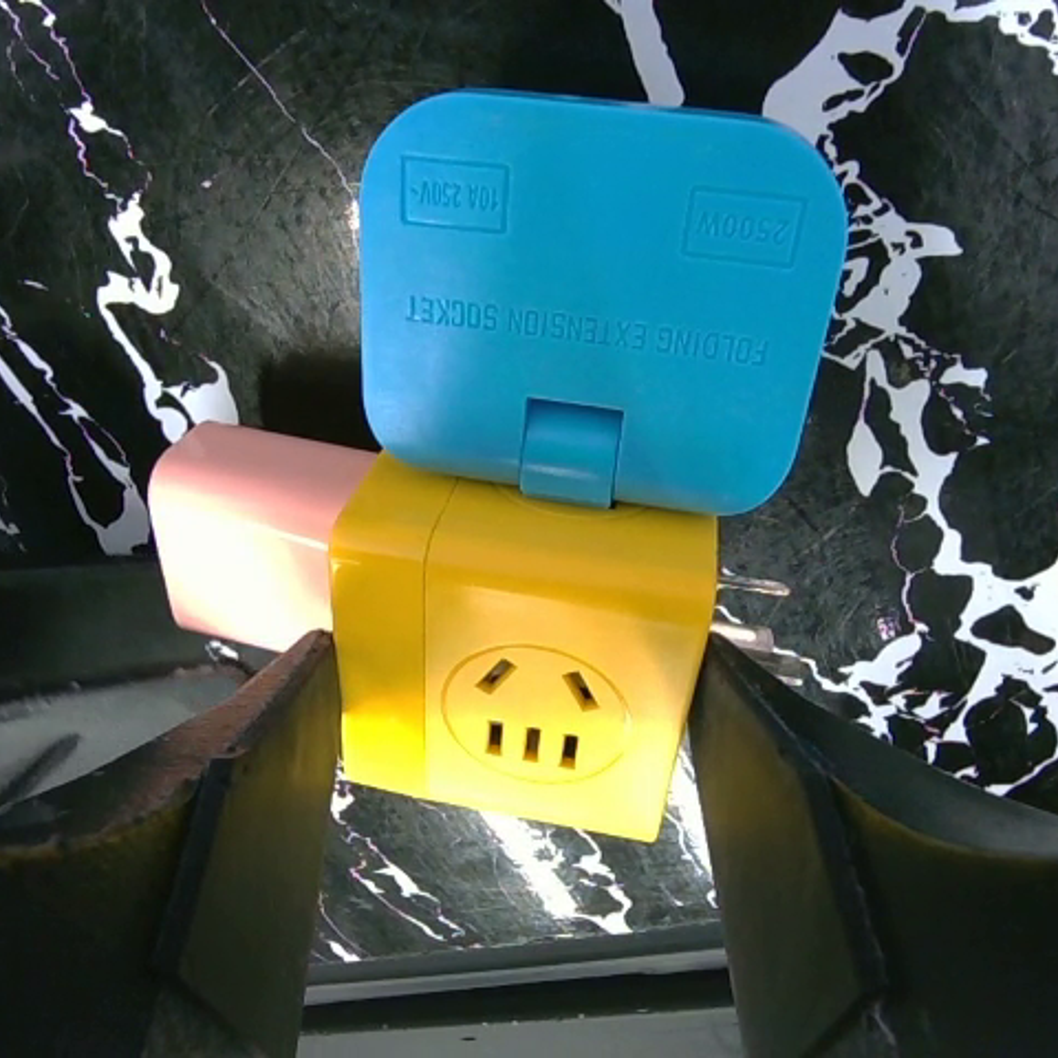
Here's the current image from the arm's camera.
Is the yellow cube socket's pixel column index in the image lower than the pale pink plug's? Return JSON.
Answer:
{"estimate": "no"}
If the wrist rolled 180 degrees so the camera is upside down, would the pale pink plug show up to the left or right of the yellow cube socket? Return JSON.
Answer:
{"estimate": "right"}
